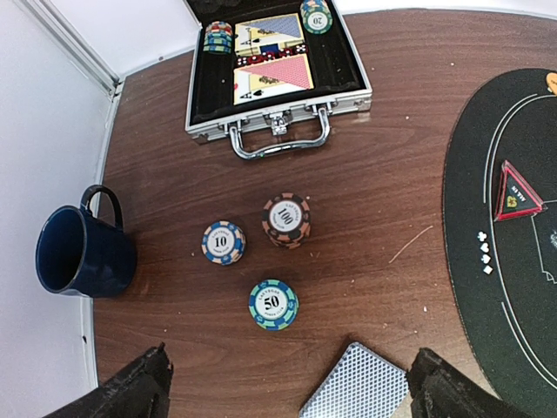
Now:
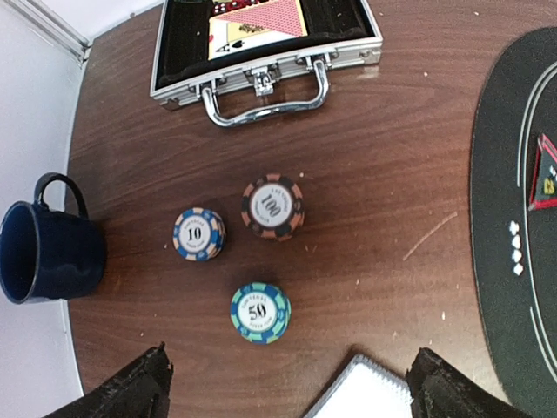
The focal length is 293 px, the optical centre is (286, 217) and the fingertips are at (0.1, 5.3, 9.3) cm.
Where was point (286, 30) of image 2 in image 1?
[297, 83]
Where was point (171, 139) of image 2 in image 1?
[200, 167]
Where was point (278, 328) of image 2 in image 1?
[288, 316]
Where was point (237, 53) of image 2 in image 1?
[257, 100]
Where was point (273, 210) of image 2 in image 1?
[287, 219]
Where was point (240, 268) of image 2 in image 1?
[257, 271]
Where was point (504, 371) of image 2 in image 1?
[484, 358]
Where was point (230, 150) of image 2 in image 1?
[250, 177]
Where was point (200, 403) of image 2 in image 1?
[215, 392]
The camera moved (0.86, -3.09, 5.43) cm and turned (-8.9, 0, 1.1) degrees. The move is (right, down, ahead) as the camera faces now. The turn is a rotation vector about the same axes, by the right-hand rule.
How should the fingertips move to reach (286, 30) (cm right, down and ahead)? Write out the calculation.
In image 1: (297, 83)
Lens distortion: too large to triangulate
Depth ≈ 22.1 cm
Right of the camera ≈ 0.1 cm
Down from the camera ≈ -16.3 cm
Offset = (right, down, depth) - fingertips = (0.1, -16.3, 22.1) - (0.1, 5.3, 9.3) = (0.0, -21.6, 12.8) cm
Would closing now pinch that exact spot? no
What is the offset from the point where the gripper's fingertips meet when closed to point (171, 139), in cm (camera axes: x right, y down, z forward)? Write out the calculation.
In image 1: (200, 167)
Lens distortion: too large to triangulate
Depth ≈ 25.5 cm
Right of the camera ≈ -10.7 cm
Down from the camera ≈ -7.3 cm
Offset = (right, down, depth) - fingertips = (-10.7, -7.3, 25.5) - (0.1, 5.3, 9.3) = (-10.8, -12.6, 16.2) cm
Would closing now pinch that exact spot? no
